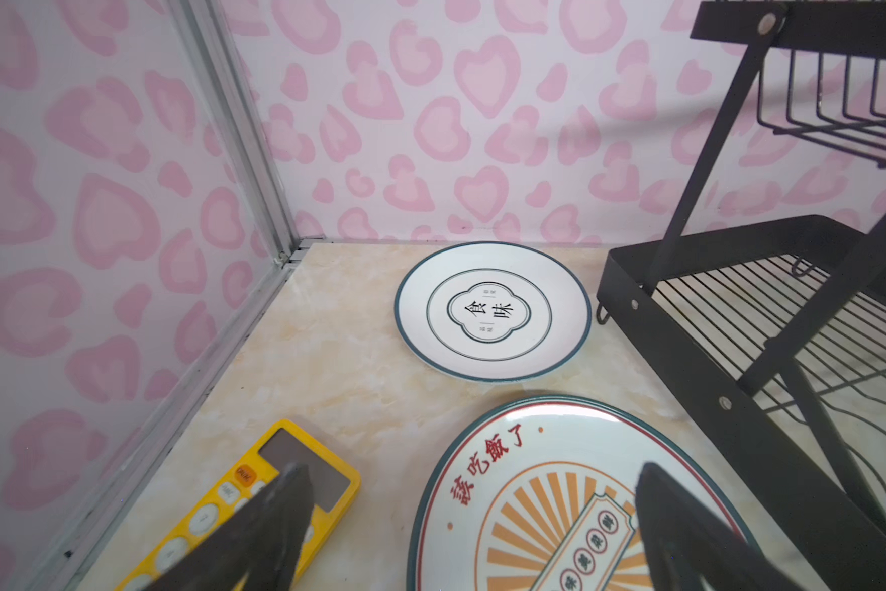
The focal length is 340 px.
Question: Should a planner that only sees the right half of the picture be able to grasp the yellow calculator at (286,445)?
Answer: No.

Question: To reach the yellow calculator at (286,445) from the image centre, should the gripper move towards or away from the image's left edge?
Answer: Towards.

